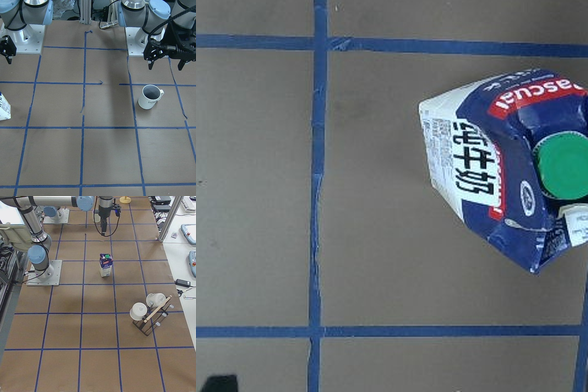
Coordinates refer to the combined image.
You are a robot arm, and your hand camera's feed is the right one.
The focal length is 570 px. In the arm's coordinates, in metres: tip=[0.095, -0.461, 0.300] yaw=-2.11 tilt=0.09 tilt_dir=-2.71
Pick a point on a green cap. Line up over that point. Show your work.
Green cap: pixel (572, 167)
Where the gripper would land: (357, 197)
Offset right in the picture ≈ 0.093 m
Offset up in the picture ≈ 0.045 m
Picture right, in the arm's axes = (cos(yaw), sin(yaw)) = (cos(-2.11), sin(-2.11)) = (-0.513, -0.858)
Picture up, in the arm's axes = (-sin(yaw), cos(yaw)) = (0.858, -0.513)
Move = offset right * picture right + offset up * picture up = 0.093 * (-0.513, -0.858) + 0.045 * (0.858, -0.513) = (-0.009, -0.103) m
Goal = tip + move = (0.095, -0.461) + (-0.009, -0.103) = (0.086, -0.564) m
Distance to move = sqrt((-0.009)^2 + (-0.103)^2) = 0.103 m
Lined up already (within 0.02 m)? 0.103 >= 0.02, so no
